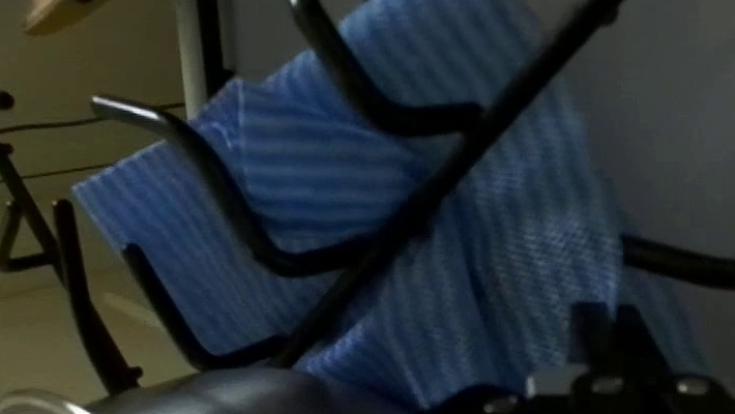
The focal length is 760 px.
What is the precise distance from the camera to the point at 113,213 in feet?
0.84

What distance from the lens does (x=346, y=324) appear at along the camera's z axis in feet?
0.73

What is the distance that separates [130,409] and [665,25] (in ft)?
0.51

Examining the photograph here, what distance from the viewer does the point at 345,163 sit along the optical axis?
0.647 ft

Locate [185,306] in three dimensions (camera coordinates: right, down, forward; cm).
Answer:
(-6.0, 3.4, 26.0)

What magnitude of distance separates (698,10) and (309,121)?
98 millimetres

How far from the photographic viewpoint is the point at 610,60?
196mm

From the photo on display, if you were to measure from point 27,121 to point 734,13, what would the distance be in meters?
1.48

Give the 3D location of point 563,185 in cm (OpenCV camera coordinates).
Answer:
(4.5, -0.5, 17.0)

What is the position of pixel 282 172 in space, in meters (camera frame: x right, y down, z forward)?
(-0.021, -0.008, 0.197)

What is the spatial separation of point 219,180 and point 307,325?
55 mm

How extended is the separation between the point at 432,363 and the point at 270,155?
0.07m

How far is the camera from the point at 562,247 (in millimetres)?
170

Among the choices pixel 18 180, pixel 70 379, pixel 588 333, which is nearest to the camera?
pixel 588 333

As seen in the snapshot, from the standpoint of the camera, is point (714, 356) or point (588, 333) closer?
point (588, 333)

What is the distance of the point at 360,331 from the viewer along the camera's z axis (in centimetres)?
21.3

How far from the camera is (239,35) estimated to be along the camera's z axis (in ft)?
0.99

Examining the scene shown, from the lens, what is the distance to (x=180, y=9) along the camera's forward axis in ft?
1.02

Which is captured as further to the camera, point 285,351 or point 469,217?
point 285,351

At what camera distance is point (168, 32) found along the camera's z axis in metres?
1.64

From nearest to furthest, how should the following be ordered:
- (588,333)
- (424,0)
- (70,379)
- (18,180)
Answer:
(588,333)
(424,0)
(18,180)
(70,379)

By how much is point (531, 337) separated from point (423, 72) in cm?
6.8

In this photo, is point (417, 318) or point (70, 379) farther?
point (70, 379)
